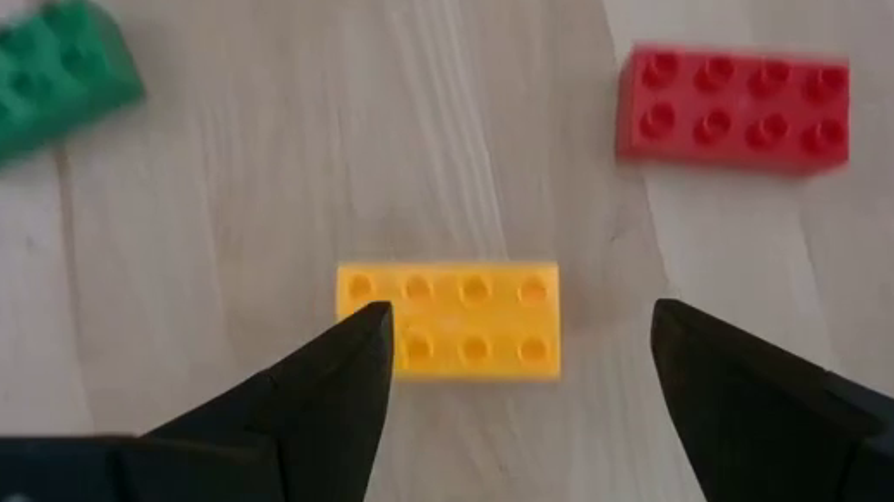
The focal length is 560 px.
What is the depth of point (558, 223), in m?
0.178
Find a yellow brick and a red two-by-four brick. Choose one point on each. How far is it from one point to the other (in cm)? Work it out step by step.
Yellow brick: at (451, 323), depth ≈ 15.3 cm
Red two-by-four brick: at (732, 109), depth ≈ 16.3 cm
Difference across the image ≈ 10.2 cm
Depth difference = 16.3 − 15.3 = 1.0 cm
Total distance = √(difference across the image² + depth difference²) = √(10.2² + 1.0²) = 10.2 cm
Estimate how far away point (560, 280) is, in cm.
17.6
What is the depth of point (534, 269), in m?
0.155
